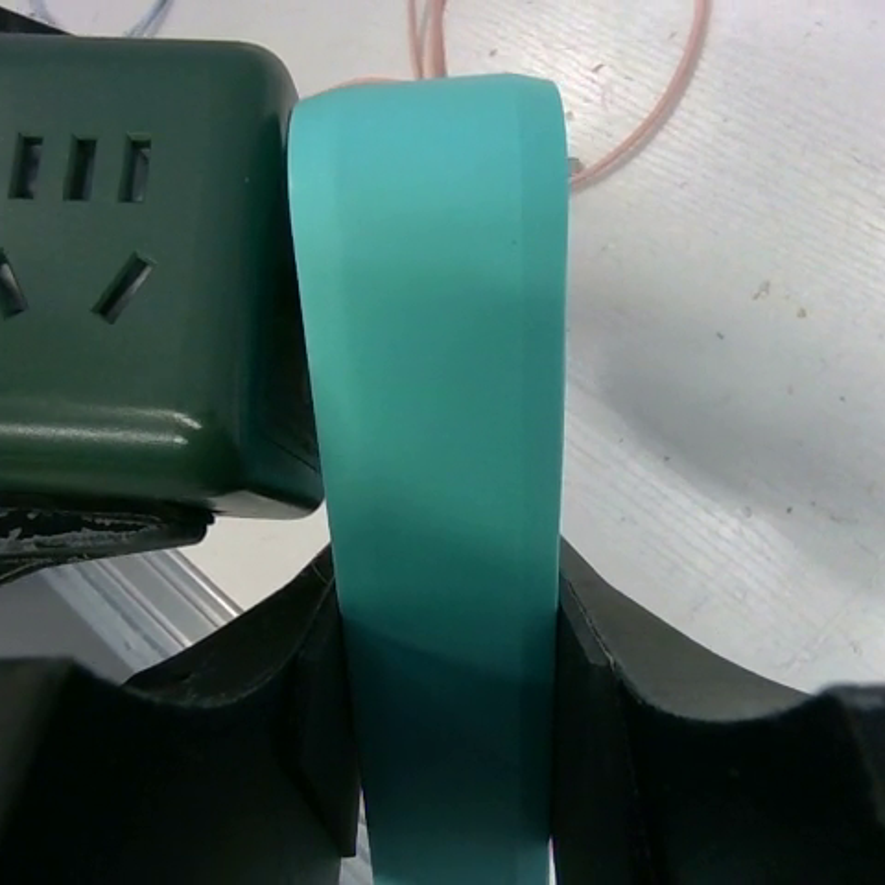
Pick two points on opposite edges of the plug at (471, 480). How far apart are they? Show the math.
Physical size: about 2.9 cm
Edges: (325, 480), (559, 480)
Size in the image = 559 - 325 = 234 px
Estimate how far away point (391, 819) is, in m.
0.11
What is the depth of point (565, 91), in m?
0.27
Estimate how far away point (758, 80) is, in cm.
23.9
